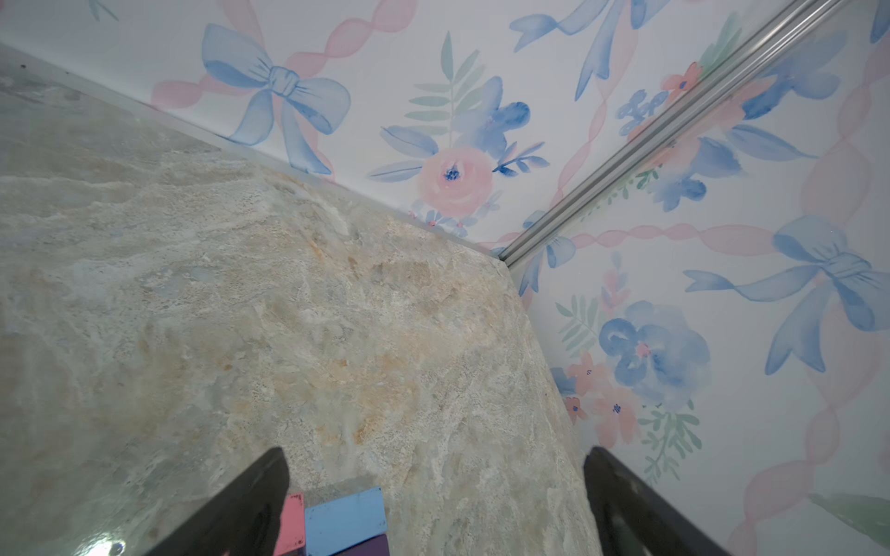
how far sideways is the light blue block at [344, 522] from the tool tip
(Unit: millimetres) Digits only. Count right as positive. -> -66
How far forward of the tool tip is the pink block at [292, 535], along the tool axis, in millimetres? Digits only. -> 45
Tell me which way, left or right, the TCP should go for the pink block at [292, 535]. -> left
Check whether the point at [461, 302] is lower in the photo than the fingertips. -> no
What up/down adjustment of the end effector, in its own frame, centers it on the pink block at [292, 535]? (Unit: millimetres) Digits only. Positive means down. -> 134
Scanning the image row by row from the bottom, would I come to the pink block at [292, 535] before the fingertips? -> yes
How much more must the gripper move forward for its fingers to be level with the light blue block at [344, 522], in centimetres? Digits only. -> 6.1
